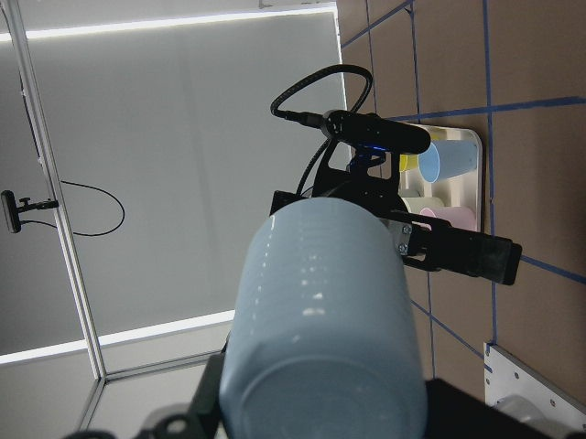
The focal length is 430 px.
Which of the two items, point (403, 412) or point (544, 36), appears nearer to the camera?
point (403, 412)

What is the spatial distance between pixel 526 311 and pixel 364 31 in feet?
2.698

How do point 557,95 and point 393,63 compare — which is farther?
point 393,63

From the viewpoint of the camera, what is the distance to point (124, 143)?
216.4 centimetres

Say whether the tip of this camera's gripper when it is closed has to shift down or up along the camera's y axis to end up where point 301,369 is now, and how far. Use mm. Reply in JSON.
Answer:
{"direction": "up", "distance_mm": 20}

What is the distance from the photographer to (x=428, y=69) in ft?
2.849

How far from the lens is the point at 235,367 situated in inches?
4.45

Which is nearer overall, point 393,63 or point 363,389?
point 363,389

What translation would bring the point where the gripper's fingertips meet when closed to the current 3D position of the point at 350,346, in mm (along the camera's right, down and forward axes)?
(2, -26, -54)

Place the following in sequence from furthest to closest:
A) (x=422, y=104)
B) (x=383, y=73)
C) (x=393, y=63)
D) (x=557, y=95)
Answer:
(x=383, y=73)
(x=393, y=63)
(x=422, y=104)
(x=557, y=95)

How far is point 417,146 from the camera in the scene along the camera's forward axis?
0.390m

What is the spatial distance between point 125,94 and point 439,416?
2.282 metres

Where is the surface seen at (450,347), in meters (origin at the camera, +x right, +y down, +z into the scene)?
(0.353, 0.289, 0.963)

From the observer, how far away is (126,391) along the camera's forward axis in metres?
1.418

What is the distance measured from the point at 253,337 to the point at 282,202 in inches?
6.55

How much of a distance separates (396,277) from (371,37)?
1110 millimetres

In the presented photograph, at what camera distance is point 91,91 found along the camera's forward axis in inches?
82.06

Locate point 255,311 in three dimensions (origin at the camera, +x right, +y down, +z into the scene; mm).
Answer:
(-12, 27, 125)

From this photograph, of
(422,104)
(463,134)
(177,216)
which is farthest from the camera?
(177,216)

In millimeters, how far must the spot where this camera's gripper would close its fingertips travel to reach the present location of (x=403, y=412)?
54

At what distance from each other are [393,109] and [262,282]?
0.999m

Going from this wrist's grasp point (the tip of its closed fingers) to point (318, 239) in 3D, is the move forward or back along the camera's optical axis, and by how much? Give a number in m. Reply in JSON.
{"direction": "back", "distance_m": 0.019}

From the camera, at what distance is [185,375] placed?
1.475 metres

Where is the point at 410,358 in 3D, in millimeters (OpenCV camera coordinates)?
(30, 36, 112)

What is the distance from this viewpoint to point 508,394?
2.526ft

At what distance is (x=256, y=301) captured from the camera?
0.129 metres

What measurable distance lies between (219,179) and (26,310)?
1.191 meters
